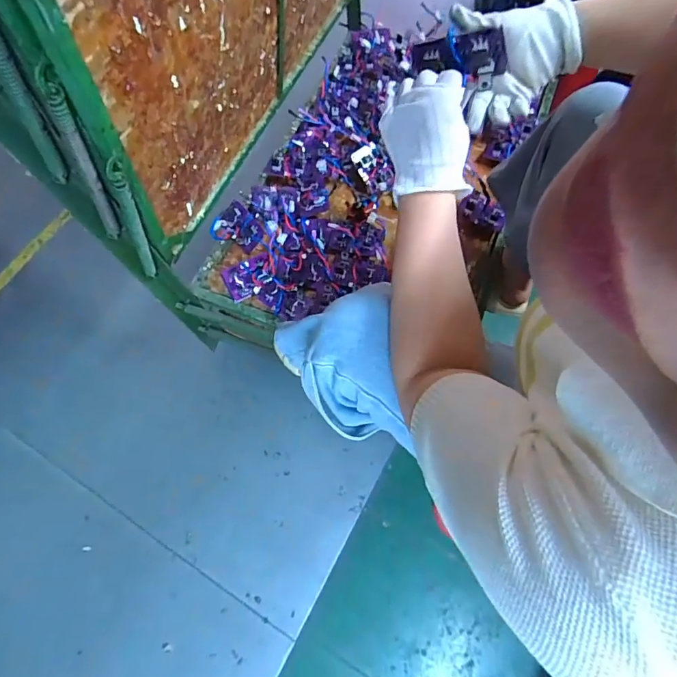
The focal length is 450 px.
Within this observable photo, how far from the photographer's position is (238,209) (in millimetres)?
887

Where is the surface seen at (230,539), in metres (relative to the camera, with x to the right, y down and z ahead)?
(-0.235, 0.436, 1.008)

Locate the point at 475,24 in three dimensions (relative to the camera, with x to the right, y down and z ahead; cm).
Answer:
(14.6, -33.5, 45.3)

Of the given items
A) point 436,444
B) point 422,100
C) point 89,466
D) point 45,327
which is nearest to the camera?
point 436,444

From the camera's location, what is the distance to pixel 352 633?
3.069 feet

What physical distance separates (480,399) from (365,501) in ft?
2.479

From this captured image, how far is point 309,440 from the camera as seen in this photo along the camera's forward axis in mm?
1087

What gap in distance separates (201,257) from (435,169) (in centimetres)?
81.3

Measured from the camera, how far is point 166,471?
1052 mm

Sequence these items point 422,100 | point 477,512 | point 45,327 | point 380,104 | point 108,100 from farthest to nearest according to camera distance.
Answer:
point 45,327 → point 380,104 → point 108,100 → point 422,100 → point 477,512

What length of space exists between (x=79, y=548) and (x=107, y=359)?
44.3 cm

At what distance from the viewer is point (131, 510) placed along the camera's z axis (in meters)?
1.026

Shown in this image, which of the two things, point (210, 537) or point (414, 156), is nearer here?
point (414, 156)

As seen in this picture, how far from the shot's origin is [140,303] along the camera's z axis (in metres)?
1.246

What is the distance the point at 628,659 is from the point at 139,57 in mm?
598

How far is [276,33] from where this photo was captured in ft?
2.438

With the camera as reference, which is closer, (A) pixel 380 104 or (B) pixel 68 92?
(B) pixel 68 92

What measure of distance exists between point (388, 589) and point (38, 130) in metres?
0.975

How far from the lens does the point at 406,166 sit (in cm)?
43.4

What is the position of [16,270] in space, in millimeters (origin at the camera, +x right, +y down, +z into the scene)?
(-927, -198, 1291)

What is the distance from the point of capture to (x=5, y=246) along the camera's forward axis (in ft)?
5.334

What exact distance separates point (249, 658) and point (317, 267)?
0.787 metres
